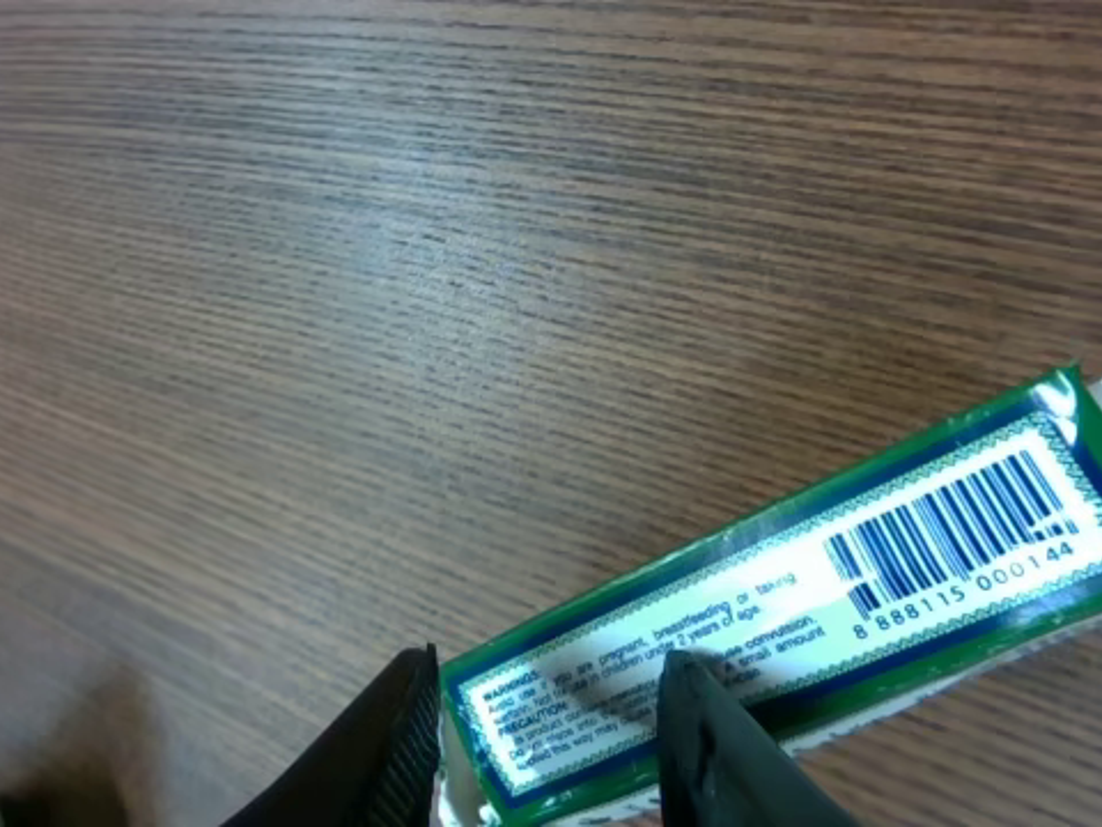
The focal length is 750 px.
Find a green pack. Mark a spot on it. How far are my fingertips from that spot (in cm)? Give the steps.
Where the fingertips would meet: at (546, 685), depth ~ 9.5 cm
Green pack: at (1031, 518), depth ~ 7.6 cm
Ahead = object depth - fingertip depth = 7.6 - 9.5 = -1.9 cm
Right of the fingertips ~ 5.0 cm
Down from the fingertips ~ -2.4 cm
Straight-line distance = sqrt(ahead**2 + right**2 + down**2) = sqrt((-1.9)**2 + 5.0**2 + (-2.4)**2) = 5.9 cm
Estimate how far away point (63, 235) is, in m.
0.182
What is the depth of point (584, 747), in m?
0.096
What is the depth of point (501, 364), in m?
0.137
